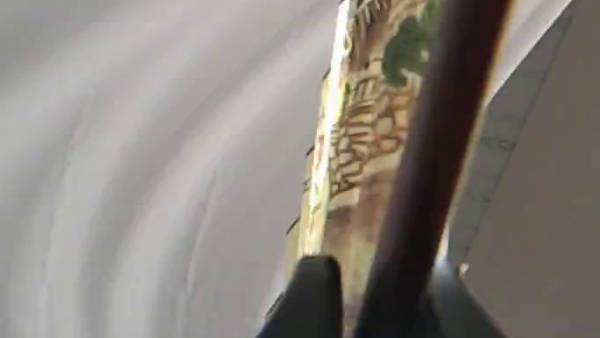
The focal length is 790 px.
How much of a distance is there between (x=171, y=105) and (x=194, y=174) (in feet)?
0.499

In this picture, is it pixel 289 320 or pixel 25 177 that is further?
pixel 25 177

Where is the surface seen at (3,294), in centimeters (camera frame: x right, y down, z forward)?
(-55.1, 23.1, 154.7)

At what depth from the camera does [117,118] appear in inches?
54.72

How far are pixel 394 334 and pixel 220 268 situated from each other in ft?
4.916

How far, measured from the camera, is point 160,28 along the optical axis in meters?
1.309

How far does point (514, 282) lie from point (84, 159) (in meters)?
2.662

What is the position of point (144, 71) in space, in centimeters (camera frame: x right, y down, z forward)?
(-26.0, -16.4, 134.8)

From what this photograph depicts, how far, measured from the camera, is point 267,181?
148.8 centimetres

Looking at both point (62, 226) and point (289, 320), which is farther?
point (62, 226)

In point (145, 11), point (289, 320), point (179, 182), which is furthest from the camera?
point (179, 182)

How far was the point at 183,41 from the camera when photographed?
132.8 cm

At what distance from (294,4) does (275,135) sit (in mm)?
250

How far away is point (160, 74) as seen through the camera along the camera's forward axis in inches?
53.37

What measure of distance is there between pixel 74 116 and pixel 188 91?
0.194 m

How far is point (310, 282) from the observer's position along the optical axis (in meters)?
0.107

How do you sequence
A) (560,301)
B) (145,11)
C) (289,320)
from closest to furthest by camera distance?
1. (289,320)
2. (145,11)
3. (560,301)

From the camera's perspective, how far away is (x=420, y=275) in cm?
10.4

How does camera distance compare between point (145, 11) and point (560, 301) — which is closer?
point (145, 11)

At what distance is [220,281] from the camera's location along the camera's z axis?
159.3cm

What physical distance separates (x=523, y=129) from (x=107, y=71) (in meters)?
2.636

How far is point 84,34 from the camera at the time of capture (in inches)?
50.85

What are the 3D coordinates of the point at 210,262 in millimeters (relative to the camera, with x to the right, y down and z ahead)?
(-173, 182, 1579)
